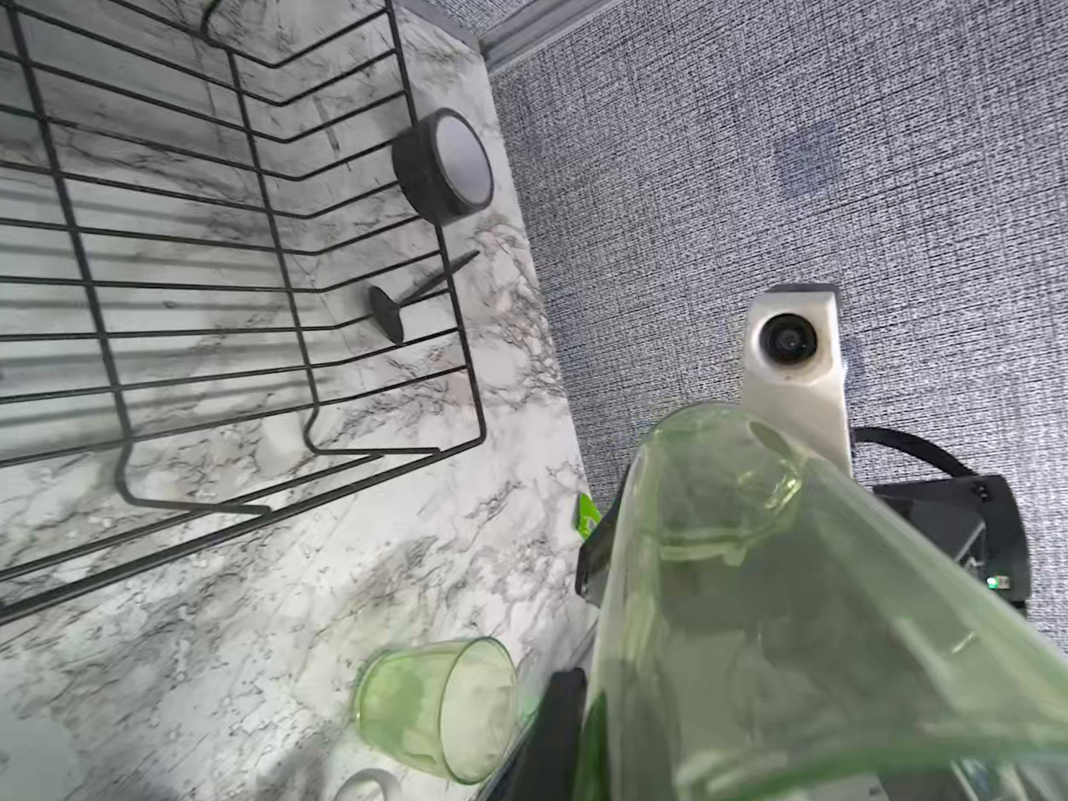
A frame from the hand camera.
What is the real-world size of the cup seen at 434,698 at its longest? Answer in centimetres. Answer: 10.9
